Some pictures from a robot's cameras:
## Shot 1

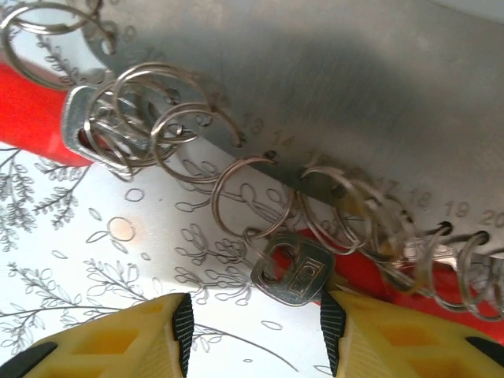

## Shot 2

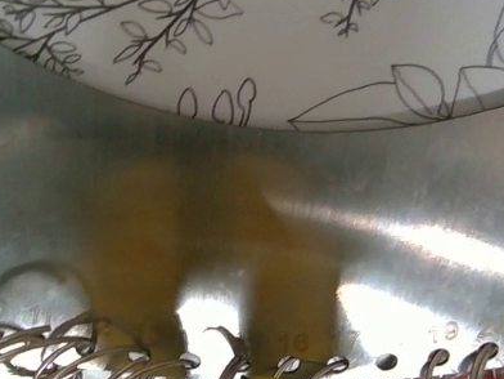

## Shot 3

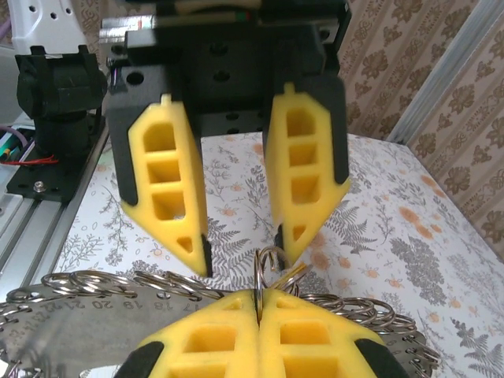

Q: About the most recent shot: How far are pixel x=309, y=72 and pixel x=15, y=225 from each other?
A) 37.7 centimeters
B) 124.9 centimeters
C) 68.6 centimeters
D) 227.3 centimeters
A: A
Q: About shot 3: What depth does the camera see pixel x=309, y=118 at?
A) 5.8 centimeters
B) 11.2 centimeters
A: B
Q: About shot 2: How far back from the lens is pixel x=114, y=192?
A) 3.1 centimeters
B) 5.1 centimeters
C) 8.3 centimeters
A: C
